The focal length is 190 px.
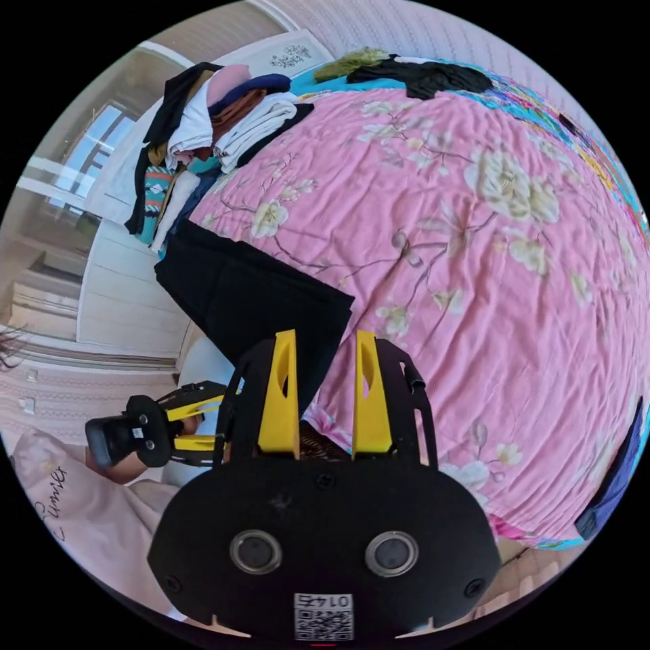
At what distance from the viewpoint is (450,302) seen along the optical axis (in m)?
0.184

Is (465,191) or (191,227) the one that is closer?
(465,191)

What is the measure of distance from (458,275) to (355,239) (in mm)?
139

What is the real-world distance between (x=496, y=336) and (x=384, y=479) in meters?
0.206

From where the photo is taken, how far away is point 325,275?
0.813 ft

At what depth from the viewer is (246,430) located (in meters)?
0.061

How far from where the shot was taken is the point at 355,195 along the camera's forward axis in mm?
251

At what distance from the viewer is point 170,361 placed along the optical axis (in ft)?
4.520

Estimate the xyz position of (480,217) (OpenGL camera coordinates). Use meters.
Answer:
(0.204, 0.150, -0.174)

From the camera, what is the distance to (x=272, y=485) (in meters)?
0.042

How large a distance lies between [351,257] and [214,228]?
1.304ft

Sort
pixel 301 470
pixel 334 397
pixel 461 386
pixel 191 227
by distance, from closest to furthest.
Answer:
pixel 301 470
pixel 461 386
pixel 334 397
pixel 191 227

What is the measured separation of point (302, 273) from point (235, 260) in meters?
0.147

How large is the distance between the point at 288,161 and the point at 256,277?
0.310 meters

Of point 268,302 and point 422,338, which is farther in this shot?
point 268,302

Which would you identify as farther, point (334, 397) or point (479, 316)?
point (334, 397)

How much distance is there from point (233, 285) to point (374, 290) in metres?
0.235

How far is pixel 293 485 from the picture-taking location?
0.042 meters

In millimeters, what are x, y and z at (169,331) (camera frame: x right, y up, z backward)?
(-1288, -3, -1242)

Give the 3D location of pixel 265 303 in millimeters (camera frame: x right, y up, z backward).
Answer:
(-93, 41, -273)

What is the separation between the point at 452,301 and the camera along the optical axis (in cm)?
18.4

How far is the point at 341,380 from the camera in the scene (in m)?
0.222

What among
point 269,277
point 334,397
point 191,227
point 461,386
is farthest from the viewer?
point 191,227
